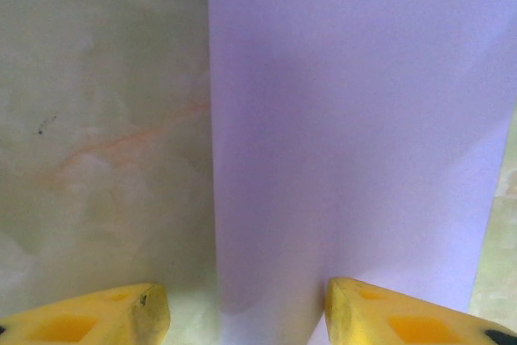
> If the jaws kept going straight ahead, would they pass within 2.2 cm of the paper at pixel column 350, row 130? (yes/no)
no
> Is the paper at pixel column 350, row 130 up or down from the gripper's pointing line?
up
